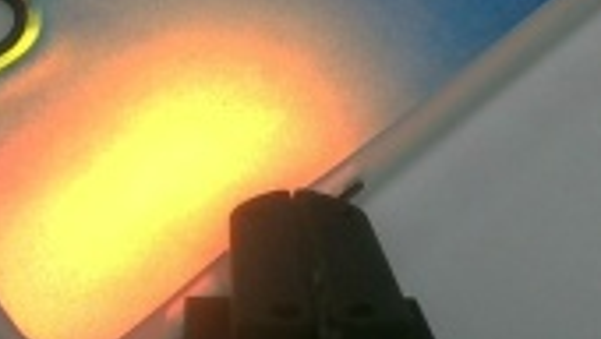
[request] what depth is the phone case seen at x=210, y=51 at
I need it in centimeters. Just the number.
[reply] 12.9
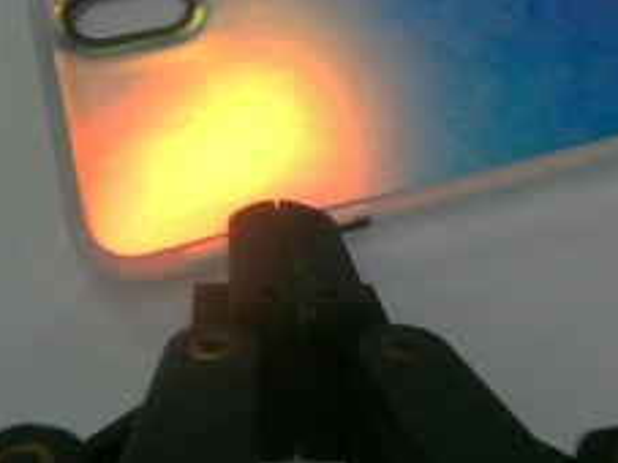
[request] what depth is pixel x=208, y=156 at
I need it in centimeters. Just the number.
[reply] 10.2
